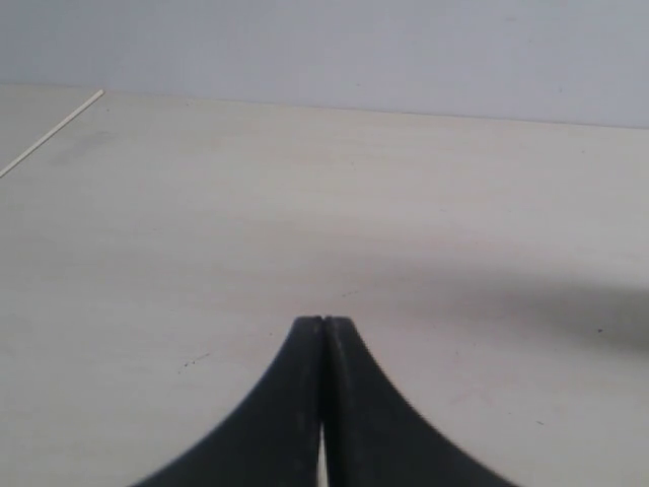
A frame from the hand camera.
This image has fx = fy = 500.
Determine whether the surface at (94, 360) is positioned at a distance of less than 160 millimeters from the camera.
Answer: Nope.
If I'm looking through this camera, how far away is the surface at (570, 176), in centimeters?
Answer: Roughly 54.3 centimeters.
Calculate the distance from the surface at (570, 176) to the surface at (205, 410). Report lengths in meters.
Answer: roughly 0.445 meters
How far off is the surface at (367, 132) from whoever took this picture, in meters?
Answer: It's about 0.617 meters away.
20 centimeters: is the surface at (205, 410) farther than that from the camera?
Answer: Yep.
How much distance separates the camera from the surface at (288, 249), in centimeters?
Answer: The depth is 43.0 centimeters.
